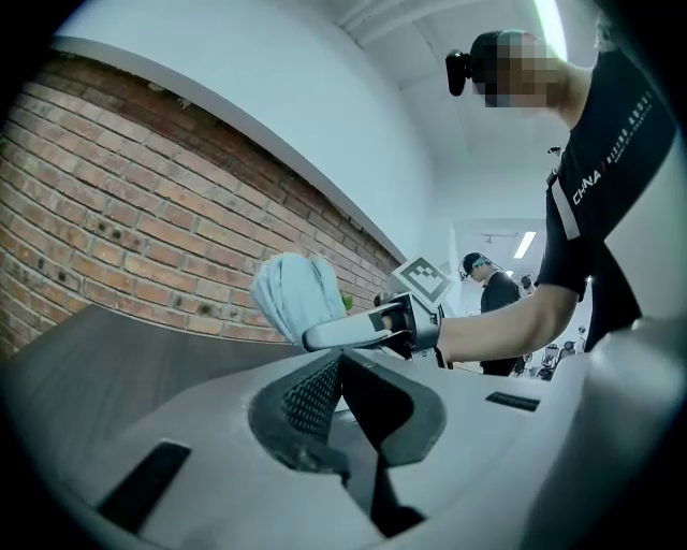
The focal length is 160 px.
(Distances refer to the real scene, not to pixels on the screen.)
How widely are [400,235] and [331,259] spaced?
1.880ft

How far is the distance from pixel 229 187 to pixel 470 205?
2113 millimetres

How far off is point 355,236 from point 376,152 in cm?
53.0

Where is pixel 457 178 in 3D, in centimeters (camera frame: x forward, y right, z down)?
(161.9, 145.0, -118.4)

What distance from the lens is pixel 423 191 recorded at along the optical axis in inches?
57.32

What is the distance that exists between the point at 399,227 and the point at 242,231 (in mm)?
955

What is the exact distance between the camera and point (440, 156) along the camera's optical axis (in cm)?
180.1

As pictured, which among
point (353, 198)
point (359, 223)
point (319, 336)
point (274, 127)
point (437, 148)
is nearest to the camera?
point (319, 336)

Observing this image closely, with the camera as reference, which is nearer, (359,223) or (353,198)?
(353,198)

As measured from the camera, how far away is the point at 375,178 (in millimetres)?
820

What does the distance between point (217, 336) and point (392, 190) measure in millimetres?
1187

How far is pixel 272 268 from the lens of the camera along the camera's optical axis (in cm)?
16.9

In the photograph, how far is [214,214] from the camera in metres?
0.43

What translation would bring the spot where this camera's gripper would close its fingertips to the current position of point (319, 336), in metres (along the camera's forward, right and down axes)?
(0.027, -0.029, 0.004)

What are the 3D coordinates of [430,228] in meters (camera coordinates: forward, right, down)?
(1.618, 0.969, -0.488)

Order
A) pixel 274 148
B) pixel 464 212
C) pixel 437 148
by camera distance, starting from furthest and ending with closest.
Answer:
1. pixel 437 148
2. pixel 464 212
3. pixel 274 148

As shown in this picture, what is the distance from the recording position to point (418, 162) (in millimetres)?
1332

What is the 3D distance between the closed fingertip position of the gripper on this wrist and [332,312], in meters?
0.07

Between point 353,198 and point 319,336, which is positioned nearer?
point 319,336

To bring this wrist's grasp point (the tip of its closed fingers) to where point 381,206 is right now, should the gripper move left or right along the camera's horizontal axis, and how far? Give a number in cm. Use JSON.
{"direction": "right", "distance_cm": 21.5}

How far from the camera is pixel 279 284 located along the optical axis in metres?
0.16

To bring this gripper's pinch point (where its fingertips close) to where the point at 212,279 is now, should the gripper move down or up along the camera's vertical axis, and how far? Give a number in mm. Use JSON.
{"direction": "up", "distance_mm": 30}

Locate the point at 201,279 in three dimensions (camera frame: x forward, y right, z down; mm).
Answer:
(418, -449, 23)

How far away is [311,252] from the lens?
0.73 metres

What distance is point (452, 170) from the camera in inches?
66.62

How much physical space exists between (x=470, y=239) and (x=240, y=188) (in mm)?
4145
